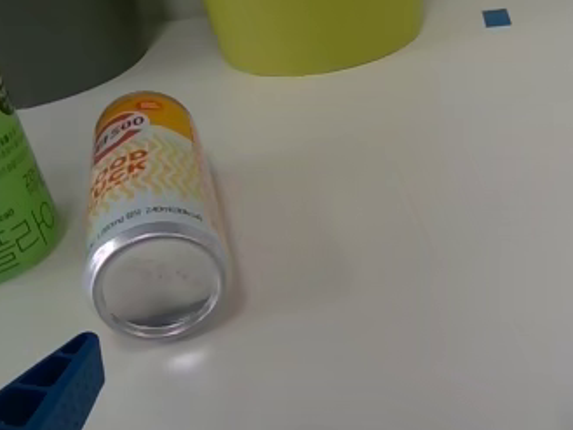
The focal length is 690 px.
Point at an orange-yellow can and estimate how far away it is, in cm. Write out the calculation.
Pixel: (155, 228)
Endpoints: (87, 215), (220, 215)
Size in the image = 220 - 87 = 133 px
Actual size ~ 5.0 cm
Depth = focal length * actual size / size in the image = 690 * 5.0 / 133 = 25.9 cm
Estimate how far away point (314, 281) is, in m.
0.278
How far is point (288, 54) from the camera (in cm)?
46.5
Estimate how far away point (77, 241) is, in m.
0.329
